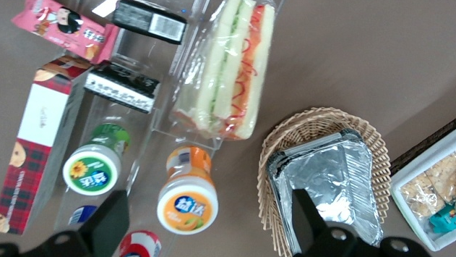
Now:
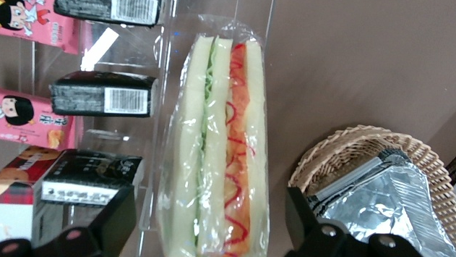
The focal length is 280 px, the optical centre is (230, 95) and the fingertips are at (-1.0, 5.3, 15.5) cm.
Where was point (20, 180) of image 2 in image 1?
[63, 73]
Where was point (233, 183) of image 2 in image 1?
[240, 87]
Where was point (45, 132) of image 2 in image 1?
[84, 44]
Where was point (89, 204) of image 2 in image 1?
[117, 100]
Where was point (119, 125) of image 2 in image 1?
[140, 58]
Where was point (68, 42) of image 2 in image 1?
out of view
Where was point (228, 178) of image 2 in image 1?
[237, 83]
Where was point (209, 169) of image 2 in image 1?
[227, 73]
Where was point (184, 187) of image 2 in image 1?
[210, 78]
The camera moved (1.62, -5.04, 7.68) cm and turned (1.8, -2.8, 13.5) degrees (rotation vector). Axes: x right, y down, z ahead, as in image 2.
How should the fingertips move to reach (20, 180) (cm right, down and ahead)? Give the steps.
Same point in image 1: (63, 73)
Lens distortion: small
Corrected for the turn = (63, 73) rotated by (-1.8, 2.8, -13.5) degrees = (81, 119)
Disparity in x = 81 − 20 = 61 px
Pixels from centre = 81 − 230 = -149 px
Depth = (focal length × move right − pixels from centre × move ahead) ÷ disparity = (280 × 1.62 − (-149) × 7.68) ÷ 61 = (453.6 − (-1144.32)) ÷ 61 = 1597.92 ÷ 61 = 26.2 cm
Right of the camera ≈ -19.9 cm
Down from the camera ≈ 8.0 cm
Offset = (right, down, depth) − fingertips = (-19.9, 8.0, 26.2) − (-1.0, 5.3, 15.5) = (-18.9, 2.7, 10.7) cm
Between the fingers? no
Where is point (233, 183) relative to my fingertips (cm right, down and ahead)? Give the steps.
Same point in image 1: (240, 87)
Lens distortion: small
Corrected for the turn = (240, 87) rotated by (-1.8, 2.8, -13.5) degrees = (252, 92)
Disparity in y = 92 − 183 = -91 px
Pixels from centre = 92 − 95 = -3 px
Depth = (focal length × move down − pixels from centre × move ahead) ÷ disparity = (280 × (-5.04) − (-3) × 7.68) ÷ (-91) = (-1411.2 − (-23.04)) ÷ (-91) = -1388.16 ÷ (-91) = 15.3 cm
Right of the camera = (x − centre x) × depth ÷ focal length = (233 − 230) × 15.3 ÷ 280 = 0.2 cm
Down from the camera = (y − centre y) × depth ÷ focal length = (183 − 95) × 15.3 ÷ 280 = 4.8 cm
Offset = (right, down, depth) − fingertips = (0.2, 4.8, 15.3) − (-1.0, 5.3, 15.5) = (1.2, -0.5, -0.2) cm
Between the fingers? yes
